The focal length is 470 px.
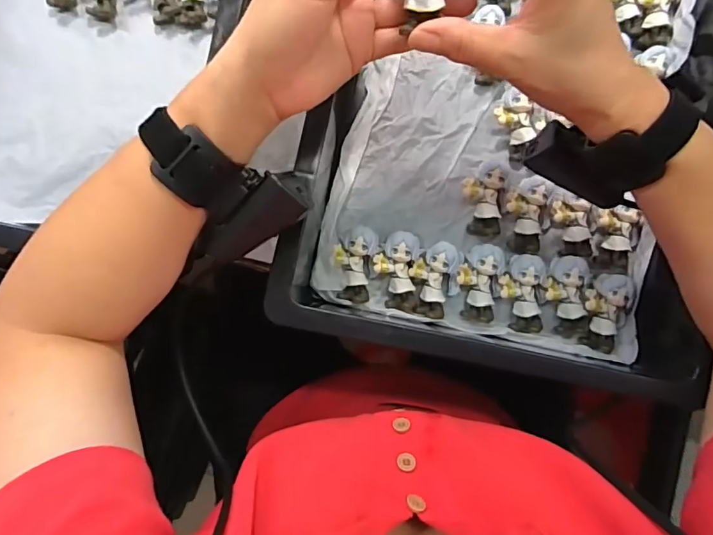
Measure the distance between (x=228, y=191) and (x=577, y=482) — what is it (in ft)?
0.800

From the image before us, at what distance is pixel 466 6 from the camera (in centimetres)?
27.1

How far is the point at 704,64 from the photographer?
37.9 cm

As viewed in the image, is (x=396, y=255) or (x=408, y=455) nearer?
(x=408, y=455)

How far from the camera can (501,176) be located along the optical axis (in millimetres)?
380

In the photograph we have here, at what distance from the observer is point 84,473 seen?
22.4 centimetres

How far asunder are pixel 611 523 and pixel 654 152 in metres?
0.192

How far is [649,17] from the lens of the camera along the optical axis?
396 mm

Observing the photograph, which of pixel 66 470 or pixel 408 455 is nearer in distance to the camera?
pixel 66 470

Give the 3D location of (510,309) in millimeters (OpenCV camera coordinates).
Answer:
(127, 34, 390)

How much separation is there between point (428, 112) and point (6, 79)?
35.8 centimetres

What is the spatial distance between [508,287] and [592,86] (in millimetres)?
170

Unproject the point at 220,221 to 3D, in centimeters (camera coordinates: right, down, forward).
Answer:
(-8.3, -2.8, 28.6)

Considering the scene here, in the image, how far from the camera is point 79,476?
223mm

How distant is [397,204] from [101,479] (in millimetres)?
281

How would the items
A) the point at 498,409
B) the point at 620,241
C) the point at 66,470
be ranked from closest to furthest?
the point at 66,470 < the point at 620,241 < the point at 498,409

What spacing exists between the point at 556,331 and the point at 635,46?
254mm

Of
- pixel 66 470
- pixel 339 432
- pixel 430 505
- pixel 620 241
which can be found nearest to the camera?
pixel 66 470

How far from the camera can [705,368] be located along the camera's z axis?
29.9cm

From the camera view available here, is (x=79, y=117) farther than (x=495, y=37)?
Yes

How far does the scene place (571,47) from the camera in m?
0.240

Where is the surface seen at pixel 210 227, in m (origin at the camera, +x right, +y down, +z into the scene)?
(-0.089, -0.024, 0.288)

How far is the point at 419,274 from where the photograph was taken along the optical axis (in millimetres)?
377
